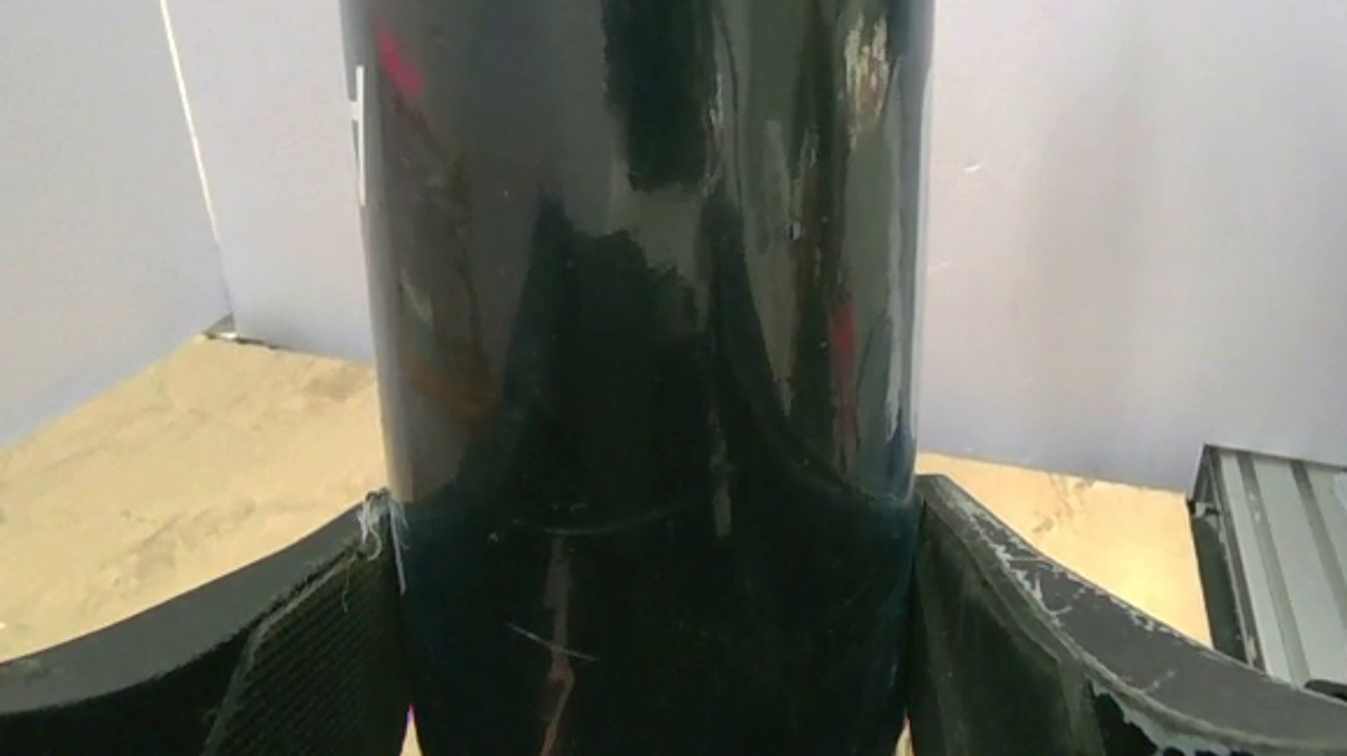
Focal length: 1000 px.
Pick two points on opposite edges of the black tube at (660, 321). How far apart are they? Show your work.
Actual span: about 5.5 cm
Endpoints: (375, 321), (913, 321)
Apparent span = 913 - 375 = 538 px
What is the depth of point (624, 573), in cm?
9.8
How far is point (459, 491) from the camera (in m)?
0.100
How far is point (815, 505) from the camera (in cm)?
10.2
